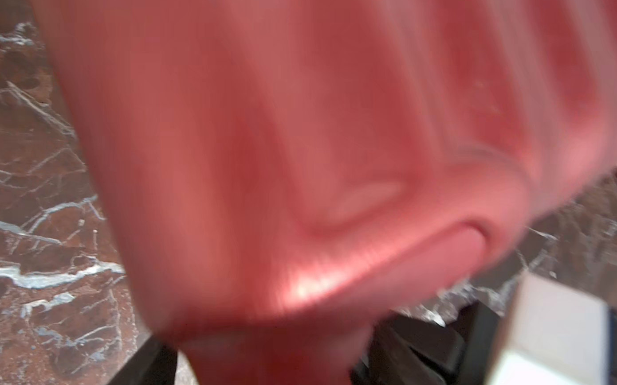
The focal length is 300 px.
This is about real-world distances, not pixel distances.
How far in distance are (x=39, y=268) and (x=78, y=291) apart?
1.37 inches

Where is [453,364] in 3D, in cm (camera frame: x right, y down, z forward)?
(6.7, 7.6, 15.6)

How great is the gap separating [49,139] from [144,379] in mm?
250

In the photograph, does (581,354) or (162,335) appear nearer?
(162,335)

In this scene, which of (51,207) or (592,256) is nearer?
(51,207)

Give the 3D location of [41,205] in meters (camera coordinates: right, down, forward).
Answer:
(-0.221, 0.010, 0.221)

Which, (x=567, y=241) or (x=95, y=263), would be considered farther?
(x=567, y=241)

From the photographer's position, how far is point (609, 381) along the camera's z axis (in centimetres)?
8.7

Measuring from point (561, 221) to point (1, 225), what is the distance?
0.65 meters

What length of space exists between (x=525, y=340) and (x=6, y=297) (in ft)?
1.05

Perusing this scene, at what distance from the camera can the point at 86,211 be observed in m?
0.23

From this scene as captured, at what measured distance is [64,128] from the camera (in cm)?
23.0

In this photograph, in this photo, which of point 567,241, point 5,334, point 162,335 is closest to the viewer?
point 162,335

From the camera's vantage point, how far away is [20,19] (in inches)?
8.68

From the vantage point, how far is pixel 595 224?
1.637 ft

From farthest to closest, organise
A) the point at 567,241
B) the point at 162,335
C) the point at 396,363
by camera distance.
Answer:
the point at 567,241 → the point at 396,363 → the point at 162,335

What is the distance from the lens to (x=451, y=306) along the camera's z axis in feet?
1.24

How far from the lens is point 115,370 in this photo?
0.776 ft

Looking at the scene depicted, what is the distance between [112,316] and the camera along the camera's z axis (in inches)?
9.36

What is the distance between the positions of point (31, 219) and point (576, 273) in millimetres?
650

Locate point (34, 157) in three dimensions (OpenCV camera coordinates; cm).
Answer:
(-22.9, -2.7, 22.0)

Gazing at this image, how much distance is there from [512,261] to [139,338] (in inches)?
17.42

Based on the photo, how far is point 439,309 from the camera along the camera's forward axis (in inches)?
14.66
